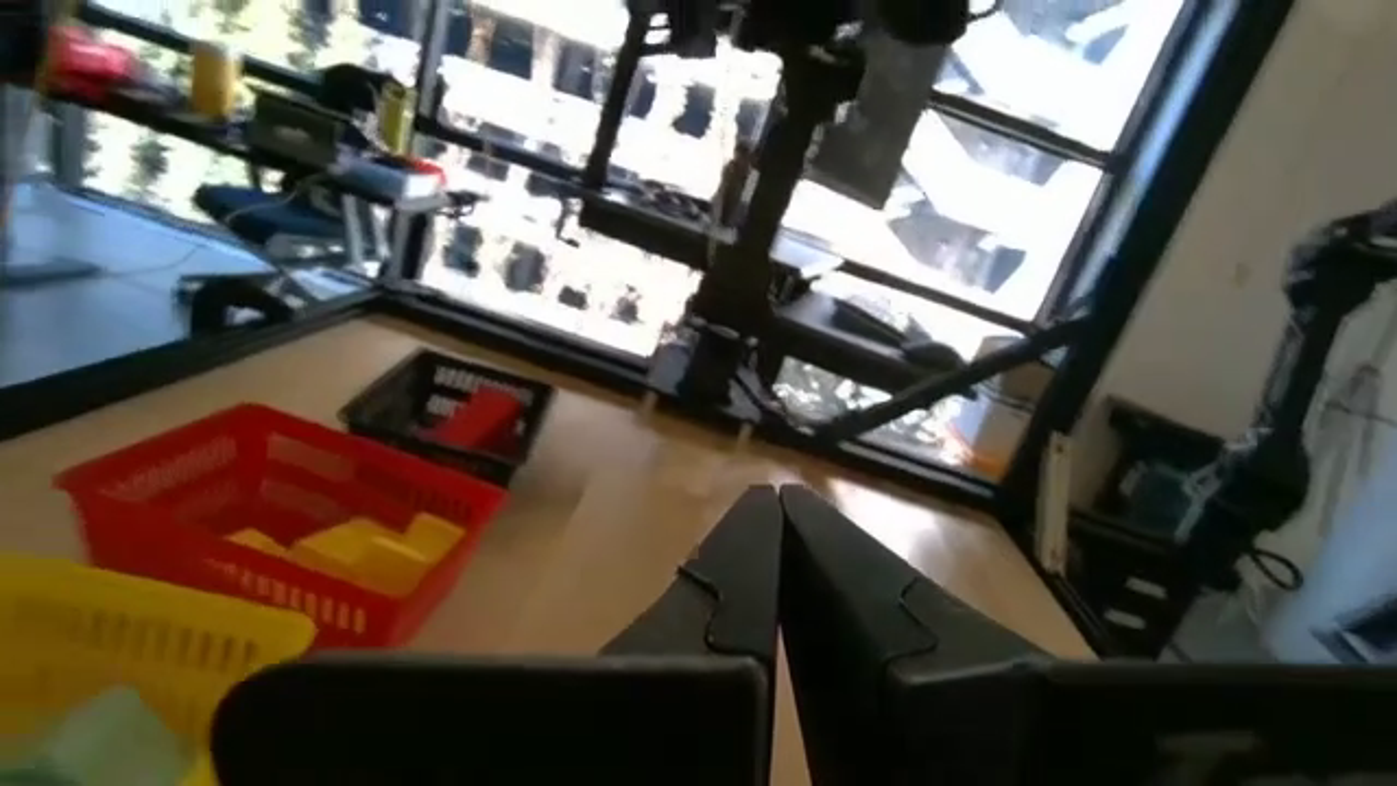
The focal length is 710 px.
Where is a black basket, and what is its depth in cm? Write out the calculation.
Location: (415, 396)
Opposite edges: (375, 382), (535, 439)
Span in pixels = sqrt((535 - 375)^2 + (439 - 382)^2) = 170 px
Physical span ≈ 12.4 cm
Depth = focal length * physical span / span in pixels = 710 * 12.4 / 170 = 51.8 cm
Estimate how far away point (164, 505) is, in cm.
33.4
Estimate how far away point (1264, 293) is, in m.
2.796
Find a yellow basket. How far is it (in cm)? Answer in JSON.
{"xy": [103, 629], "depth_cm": 24.7}
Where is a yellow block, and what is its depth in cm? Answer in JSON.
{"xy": [433, 533], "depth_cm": 36.1}
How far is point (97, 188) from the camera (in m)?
3.297
